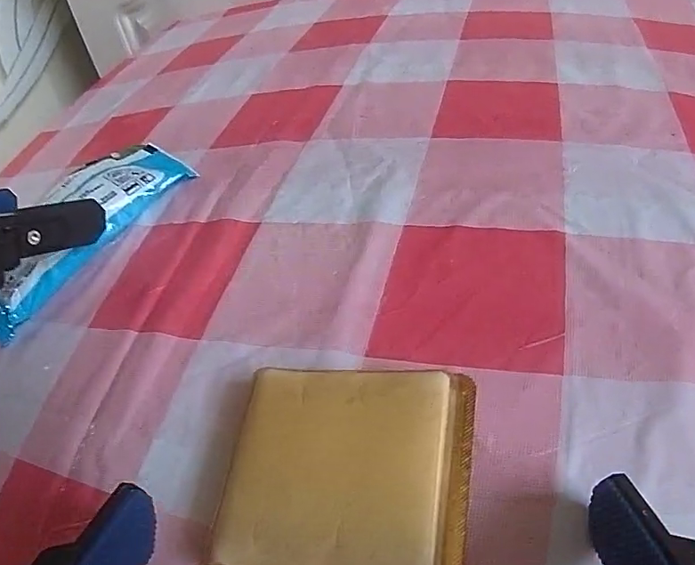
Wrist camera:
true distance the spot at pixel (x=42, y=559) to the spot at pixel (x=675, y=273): 0.18 m.
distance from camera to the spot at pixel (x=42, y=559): 0.08 m.
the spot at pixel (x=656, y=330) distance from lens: 0.14 m.
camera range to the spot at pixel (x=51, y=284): 0.21 m.
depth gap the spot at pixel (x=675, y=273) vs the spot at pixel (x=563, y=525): 0.04 m.
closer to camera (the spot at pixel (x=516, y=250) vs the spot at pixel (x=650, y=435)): The spot at pixel (x=650, y=435).
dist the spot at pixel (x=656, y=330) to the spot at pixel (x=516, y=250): 0.05 m.
